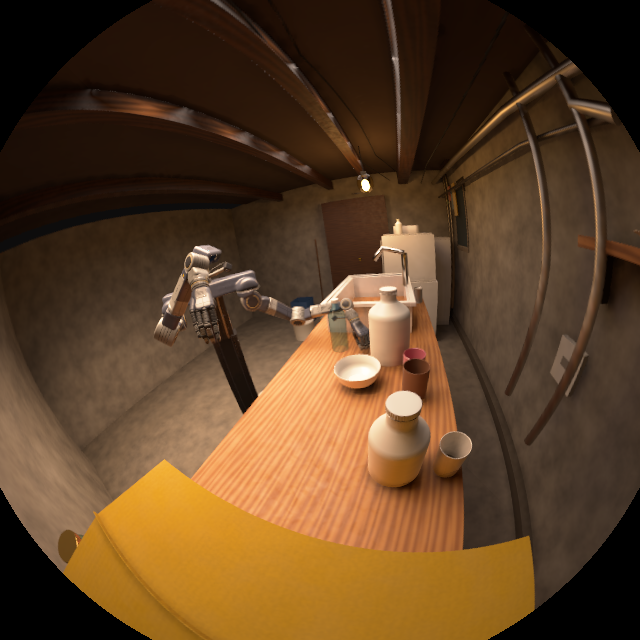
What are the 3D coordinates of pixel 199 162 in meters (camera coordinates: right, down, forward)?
(-1.162, -1.519, 1.482)

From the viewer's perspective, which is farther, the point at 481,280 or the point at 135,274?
the point at 135,274

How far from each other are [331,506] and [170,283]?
11.829 ft

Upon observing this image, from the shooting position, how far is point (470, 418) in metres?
1.44

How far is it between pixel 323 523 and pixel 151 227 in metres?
3.80

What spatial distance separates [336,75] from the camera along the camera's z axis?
668 millimetres

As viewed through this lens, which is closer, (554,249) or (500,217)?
(554,249)

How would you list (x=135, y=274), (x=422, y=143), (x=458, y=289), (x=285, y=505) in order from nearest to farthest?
1. (x=285, y=505)
2. (x=422, y=143)
3. (x=135, y=274)
4. (x=458, y=289)

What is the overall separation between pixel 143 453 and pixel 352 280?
2.77 m

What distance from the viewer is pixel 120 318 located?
2.06 meters

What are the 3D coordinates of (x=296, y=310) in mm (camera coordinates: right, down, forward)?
(-134, -54, 1234)

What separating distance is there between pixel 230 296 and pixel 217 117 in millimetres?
3659

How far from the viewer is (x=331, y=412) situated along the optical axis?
0.74m

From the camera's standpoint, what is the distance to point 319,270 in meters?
3.77

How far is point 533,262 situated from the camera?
2.961 ft

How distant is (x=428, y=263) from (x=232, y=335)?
2.33 metres

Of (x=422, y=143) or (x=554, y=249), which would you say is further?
(x=422, y=143)

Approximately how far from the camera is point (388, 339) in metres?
0.88

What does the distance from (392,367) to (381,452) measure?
578mm

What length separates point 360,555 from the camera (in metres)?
0.14

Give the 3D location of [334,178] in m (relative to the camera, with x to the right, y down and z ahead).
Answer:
(0.245, -2.389, 3.135)

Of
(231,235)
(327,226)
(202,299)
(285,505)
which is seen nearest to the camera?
(285,505)

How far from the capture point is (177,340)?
9.880ft
